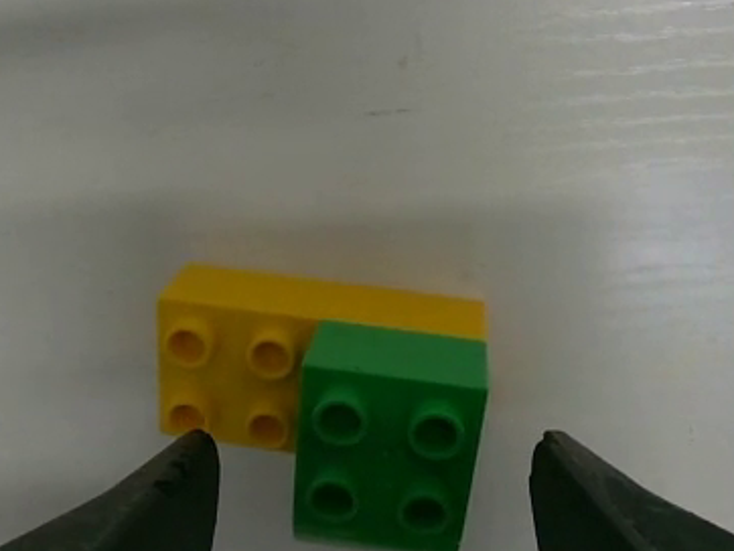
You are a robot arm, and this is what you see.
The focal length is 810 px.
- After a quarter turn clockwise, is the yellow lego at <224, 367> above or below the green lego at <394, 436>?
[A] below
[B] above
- [B] above
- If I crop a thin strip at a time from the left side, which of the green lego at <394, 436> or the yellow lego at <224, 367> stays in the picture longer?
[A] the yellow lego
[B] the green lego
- [B] the green lego
